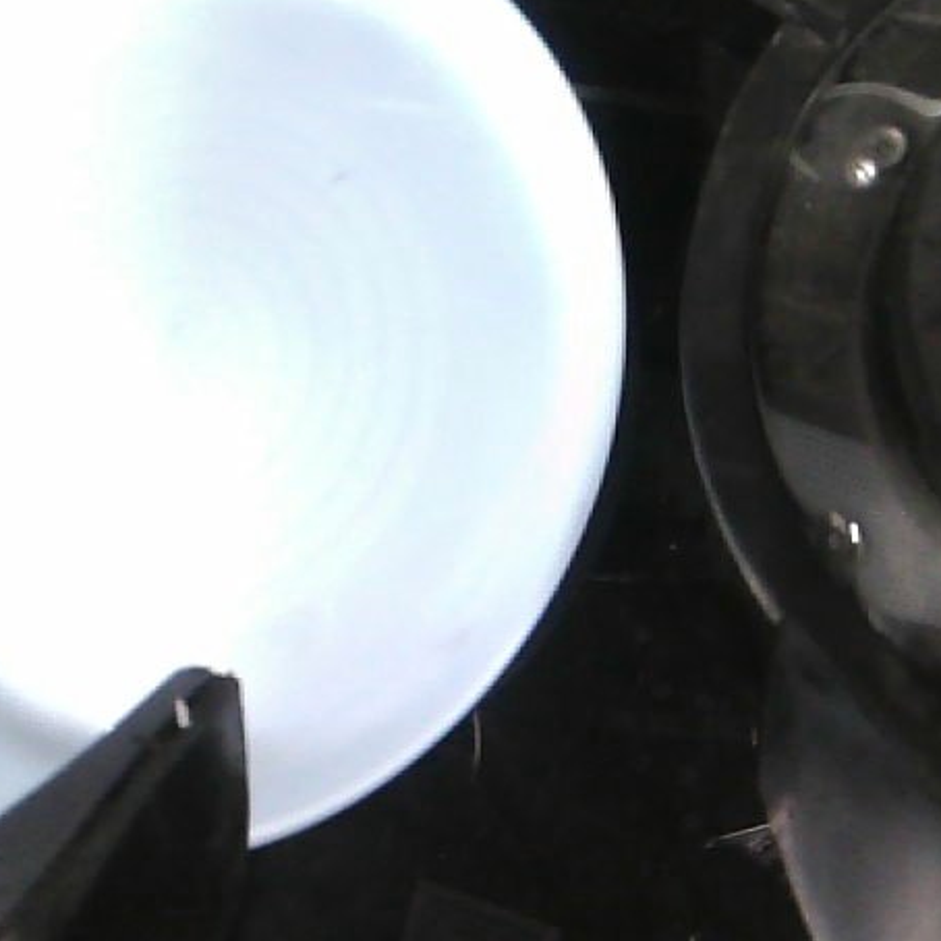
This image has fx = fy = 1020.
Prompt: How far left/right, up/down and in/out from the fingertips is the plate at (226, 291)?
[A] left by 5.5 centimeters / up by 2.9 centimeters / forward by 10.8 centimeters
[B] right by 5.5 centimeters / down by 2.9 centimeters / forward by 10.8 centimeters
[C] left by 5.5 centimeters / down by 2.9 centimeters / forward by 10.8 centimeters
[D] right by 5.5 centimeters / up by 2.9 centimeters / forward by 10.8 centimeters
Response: A

